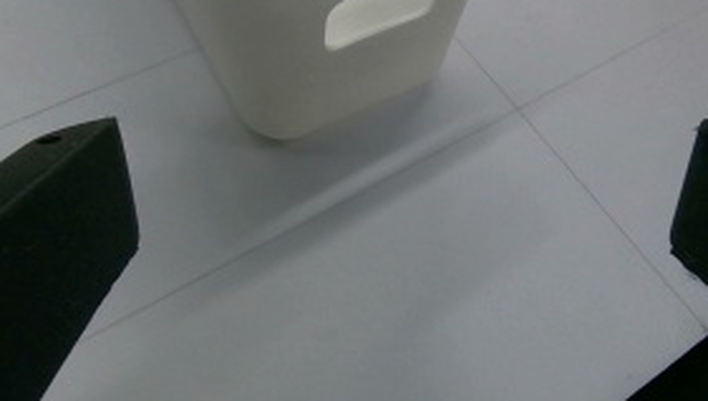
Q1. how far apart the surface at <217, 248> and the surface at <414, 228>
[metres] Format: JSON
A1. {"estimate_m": 0.070}

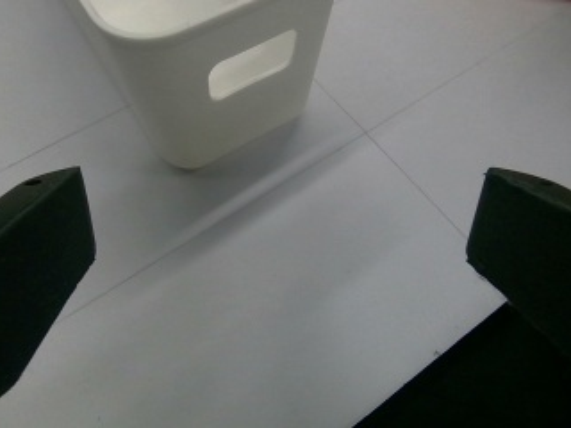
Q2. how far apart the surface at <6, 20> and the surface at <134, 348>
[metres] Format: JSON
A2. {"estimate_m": 0.236}

